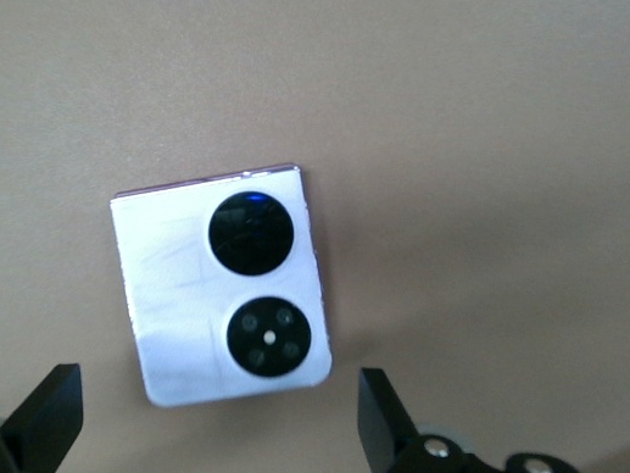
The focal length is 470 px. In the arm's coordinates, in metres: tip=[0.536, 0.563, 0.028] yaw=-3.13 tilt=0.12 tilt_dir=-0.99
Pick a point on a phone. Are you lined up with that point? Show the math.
Phone: pixel (223, 278)
Spot straight below the gripper: (229, 364)
Error right in the picture: about -0.002 m
Error up in the picture: about 0.033 m
Picture right, in the arm's axes = (cos(yaw), sin(yaw)) = (cos(-3.13), sin(-3.13)) = (-1.000, -0.012)
Picture up, in the arm's axes = (-sin(yaw), cos(yaw)) = (0.012, -1.000)
Move = error right * picture right + error up * picture up = -0.002 * (-1.000, -0.012) + 0.033 * (0.012, -1.000) = (0.002, -0.033) m
New position = tip + move = (0.536, 0.563) + (0.002, -0.033) = (0.538, 0.530) m
Distance to move = sqrt(0.002^2 + (-0.033)^2) = 0.033 m
Lined up (within 0.02 m)? 0.033 >= 0.02, so no
